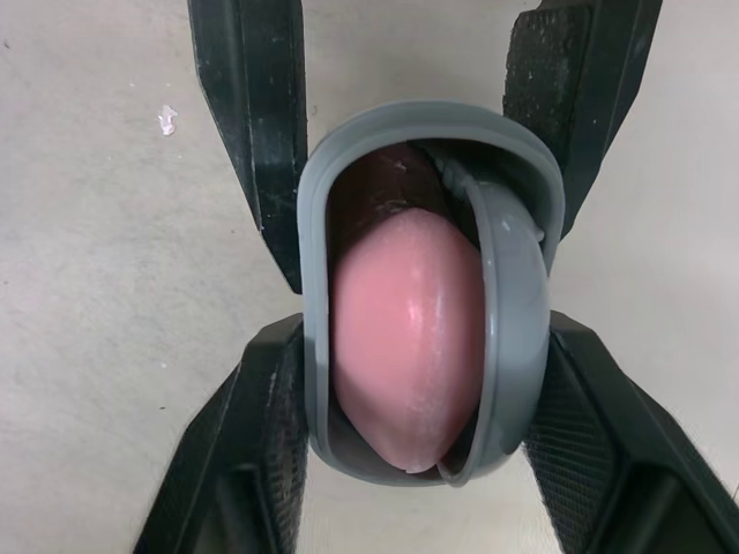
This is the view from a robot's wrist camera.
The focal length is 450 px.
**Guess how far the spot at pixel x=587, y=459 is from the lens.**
It's 6.3 centimeters away.

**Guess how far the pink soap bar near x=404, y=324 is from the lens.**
It's 6.3 centimeters away.

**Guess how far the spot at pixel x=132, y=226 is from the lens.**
It's 13.4 centimeters away.

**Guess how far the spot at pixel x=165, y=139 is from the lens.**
It's 13.3 centimeters away.

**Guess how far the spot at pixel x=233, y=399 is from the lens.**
It's 6.5 centimeters away.

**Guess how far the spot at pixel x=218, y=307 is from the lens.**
It's 14.1 centimeters away.

